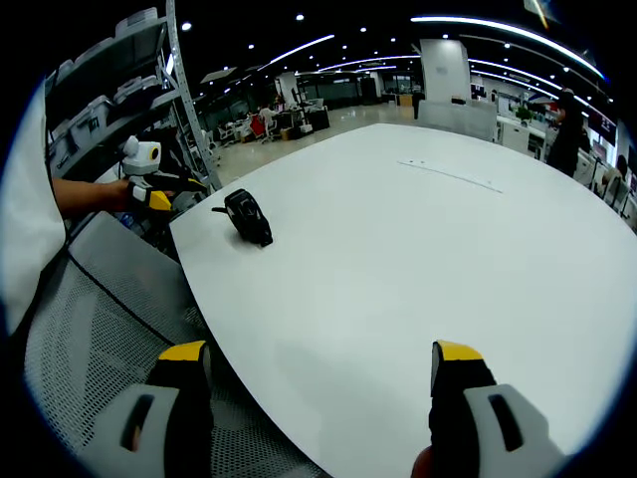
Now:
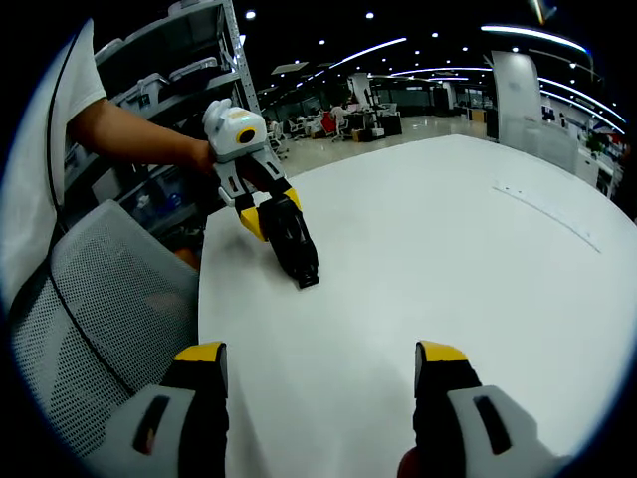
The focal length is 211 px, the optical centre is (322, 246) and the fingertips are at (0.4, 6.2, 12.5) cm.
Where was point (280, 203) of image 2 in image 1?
[241, 197]
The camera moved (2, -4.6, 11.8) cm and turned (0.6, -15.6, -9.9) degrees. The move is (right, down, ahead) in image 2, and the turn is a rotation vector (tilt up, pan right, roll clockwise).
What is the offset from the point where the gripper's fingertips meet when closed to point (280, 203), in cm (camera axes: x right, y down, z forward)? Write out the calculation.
Same point in image 1: (241, 197)
Lens distortion: too large to triangulate
Depth by eye ~ 23.5 cm
Right of the camera ~ -4.9 cm
Down from the camera ~ -4.9 cm
From the fingertips = (right, down, depth) - fingertips = (-4.9, -4.9, 23.5) - (0.4, 6.2, 12.5) = (-5.3, -11.1, 11.0) cm
If I closed now, would that point be between the fingertips? no
